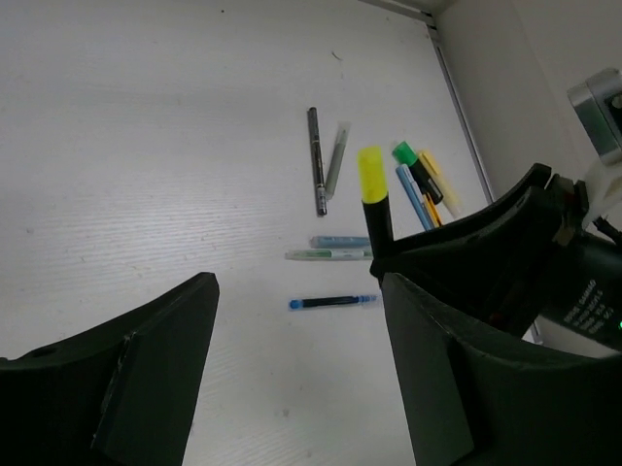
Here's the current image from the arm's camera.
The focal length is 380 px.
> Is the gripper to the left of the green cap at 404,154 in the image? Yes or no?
yes
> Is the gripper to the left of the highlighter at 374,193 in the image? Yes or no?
yes
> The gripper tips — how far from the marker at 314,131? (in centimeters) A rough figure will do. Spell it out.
thirty-five centimetres
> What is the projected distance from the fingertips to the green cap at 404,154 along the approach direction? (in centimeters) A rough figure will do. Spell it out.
thirty-five centimetres
